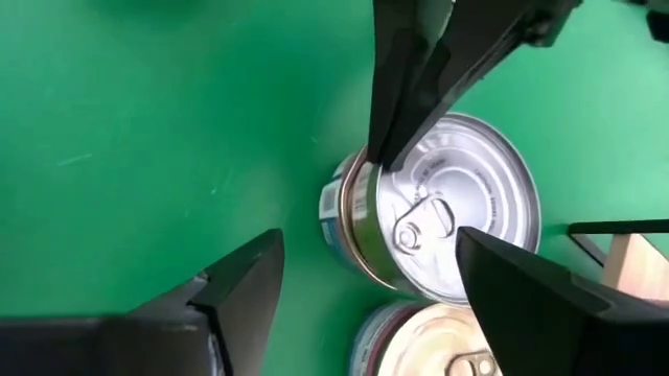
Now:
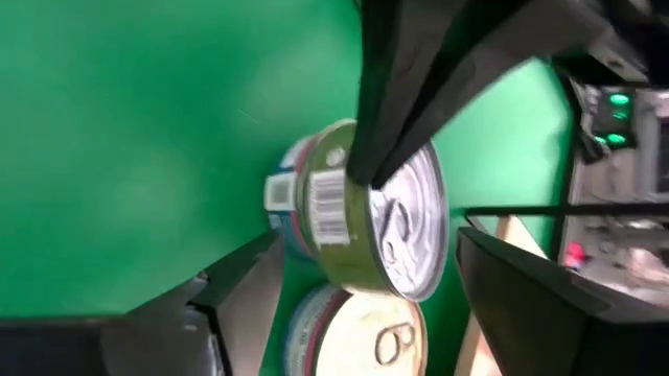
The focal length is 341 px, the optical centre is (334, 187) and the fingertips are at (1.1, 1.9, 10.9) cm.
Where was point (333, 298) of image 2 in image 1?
[398, 314]
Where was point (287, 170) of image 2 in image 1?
[336, 178]
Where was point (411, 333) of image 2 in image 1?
[491, 363]
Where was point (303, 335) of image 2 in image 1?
[365, 352]
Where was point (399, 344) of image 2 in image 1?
[476, 373]
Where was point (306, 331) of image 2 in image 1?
[368, 348]
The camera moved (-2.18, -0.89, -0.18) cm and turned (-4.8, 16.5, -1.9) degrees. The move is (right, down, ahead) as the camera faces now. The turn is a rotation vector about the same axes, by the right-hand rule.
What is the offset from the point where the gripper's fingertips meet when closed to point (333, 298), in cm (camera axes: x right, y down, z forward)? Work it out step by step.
Match in image 1: (398, 314)
Lens distortion: small
Without the rotation = (398, 314) rotated by (4.8, -16.5, 1.9) degrees = (295, 281)
Shift in x = 295 - 333 = -38 px
Pixels from centre = 295 - 334 = -39 px
Depth = (focal length * move right - pixels from centre * move ahead) / shift = (341 * (-2.18) - (-39) * (-0.18)) / (-38) = (-743.38 - 7.02) / (-38) = -750.4 / (-38) = 19.7 cm
Right of the camera = (x - centre x) * depth / focal length = (333 - 334) * 19.7 / 341 = -0.1 cm
Down from the camera = (y - centre y) * depth / focal length = (298 - 187) * 19.7 / 341 = 6.4 cm
From the fingertips = (right, down, depth) - fingertips = (-0.1, 6.4, 19.7) - (1.1, 1.9, 10.9) = (-1.2, 4.5, 8.8) cm
Between the fingers? no
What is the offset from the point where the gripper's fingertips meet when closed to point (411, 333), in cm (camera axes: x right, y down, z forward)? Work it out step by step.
Match in image 1: (491, 363)
Lens distortion: small
Without the rotation = (491, 363) rotated by (4.8, -16.5, 1.9) degrees = (375, 319)
Shift in x = 375 - 411 = -36 px
Pixels from centre = 375 - 334 = 41 px
Depth = (focal length * move right - pixels from centre * move ahead) / shift = (341 * (-2.18) - 41 * (-0.18)) / (-36) = (-743.38 - (-7.38)) / (-36) = -736 / (-36) = 20.4 cm
Right of the camera = (x - centre x) * depth / focal length = (411 - 334) * 20.4 / 341 = 4.6 cm
Down from the camera = (y - centre y) * depth / focal length = (333 - 187) * 20.4 / 341 = 8.7 cm
From the fingertips = (right, down, depth) - fingertips = (4.6, 8.7, 20.4) - (1.1, 1.9, 10.9) = (3.5, 6.8, 9.5) cm
Between the fingers? no
